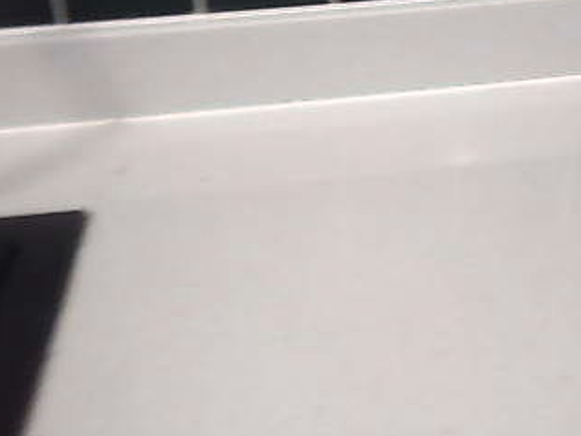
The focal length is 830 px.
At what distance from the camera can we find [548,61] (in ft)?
1.646

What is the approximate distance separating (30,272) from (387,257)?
0.152 meters

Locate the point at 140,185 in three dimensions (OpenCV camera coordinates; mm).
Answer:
(-77, -16, 436)

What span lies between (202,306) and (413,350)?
0.292 feet

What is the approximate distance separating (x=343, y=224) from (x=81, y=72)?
197 millimetres

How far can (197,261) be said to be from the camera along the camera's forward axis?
14.46 inches

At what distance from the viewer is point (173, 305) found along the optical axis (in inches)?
13.35

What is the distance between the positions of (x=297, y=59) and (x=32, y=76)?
0.150 metres

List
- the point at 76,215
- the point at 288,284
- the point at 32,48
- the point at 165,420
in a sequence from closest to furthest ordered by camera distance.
the point at 165,420, the point at 288,284, the point at 76,215, the point at 32,48

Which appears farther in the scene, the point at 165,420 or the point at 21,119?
the point at 21,119

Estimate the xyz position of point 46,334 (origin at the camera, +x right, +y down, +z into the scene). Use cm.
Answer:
(-9.3, 4.5, 32.6)

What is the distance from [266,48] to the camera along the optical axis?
488 millimetres

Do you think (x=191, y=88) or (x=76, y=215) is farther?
(x=191, y=88)

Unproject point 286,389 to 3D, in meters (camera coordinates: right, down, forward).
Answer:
(-0.001, 0.060, 0.289)

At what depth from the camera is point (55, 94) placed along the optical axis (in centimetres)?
49.5

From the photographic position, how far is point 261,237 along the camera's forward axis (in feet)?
1.246

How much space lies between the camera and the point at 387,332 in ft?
1.018

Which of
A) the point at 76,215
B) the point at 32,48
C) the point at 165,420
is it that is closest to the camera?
the point at 165,420

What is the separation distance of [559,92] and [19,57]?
31.4 centimetres

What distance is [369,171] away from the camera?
16.91 inches

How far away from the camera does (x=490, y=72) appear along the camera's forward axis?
0.503m

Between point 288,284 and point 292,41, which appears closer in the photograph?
point 288,284

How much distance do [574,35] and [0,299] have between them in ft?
1.158
